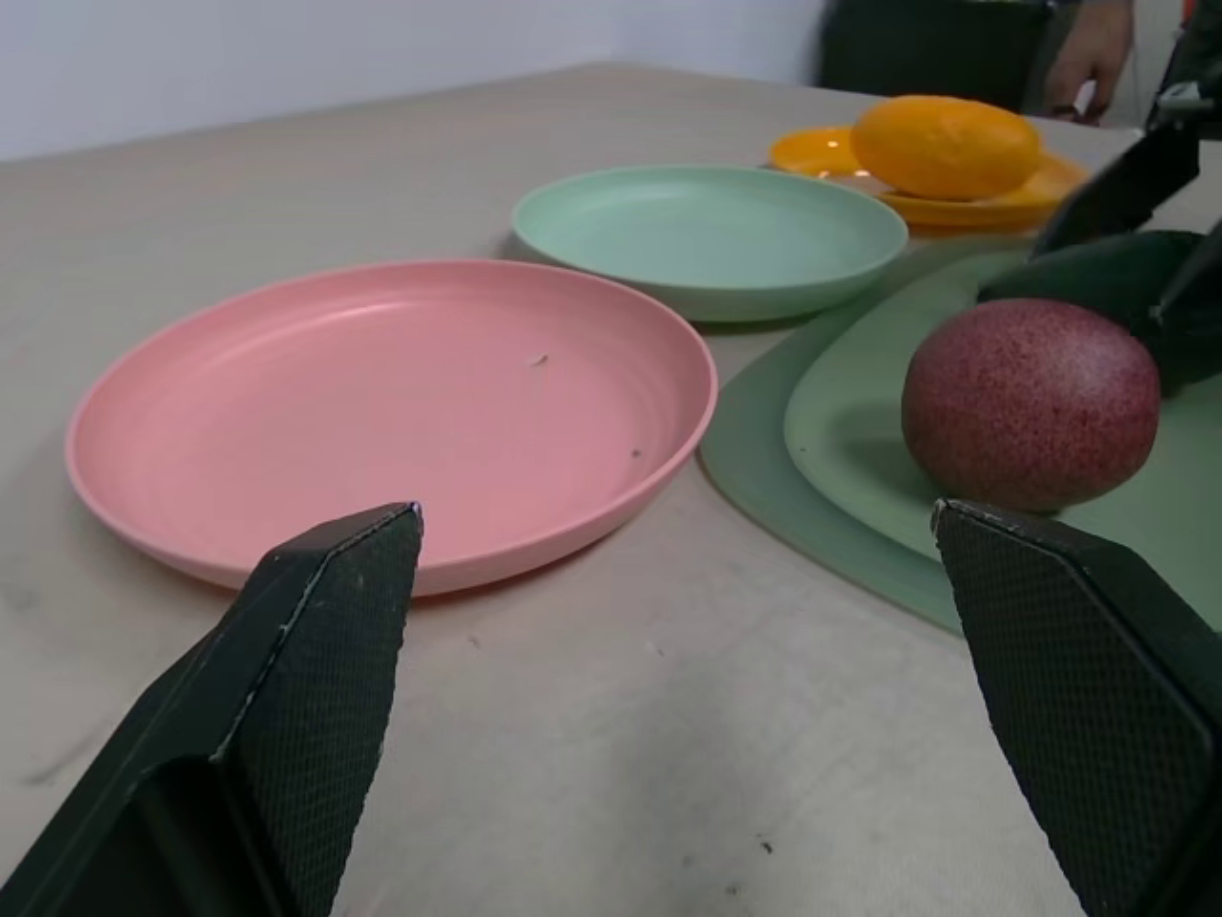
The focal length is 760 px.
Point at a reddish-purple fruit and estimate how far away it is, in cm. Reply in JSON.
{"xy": [1028, 392], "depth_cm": 18.4}
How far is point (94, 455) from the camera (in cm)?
21.2
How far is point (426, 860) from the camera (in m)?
0.133
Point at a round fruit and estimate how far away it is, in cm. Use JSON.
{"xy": [936, 148], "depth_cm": 43.7}
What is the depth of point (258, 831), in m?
0.061
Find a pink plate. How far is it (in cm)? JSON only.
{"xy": [527, 400], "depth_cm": 26.3}
